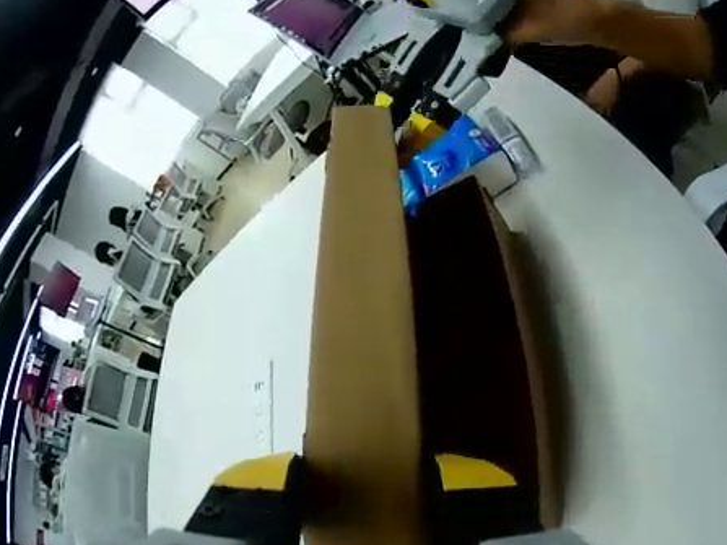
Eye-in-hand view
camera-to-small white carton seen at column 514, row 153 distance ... 35 cm
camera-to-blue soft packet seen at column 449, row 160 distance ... 36 cm
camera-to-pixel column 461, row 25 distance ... 19 cm
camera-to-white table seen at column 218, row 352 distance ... 65 cm
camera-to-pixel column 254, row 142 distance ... 224 cm
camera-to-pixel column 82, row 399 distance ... 163 cm
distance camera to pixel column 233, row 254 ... 84 cm
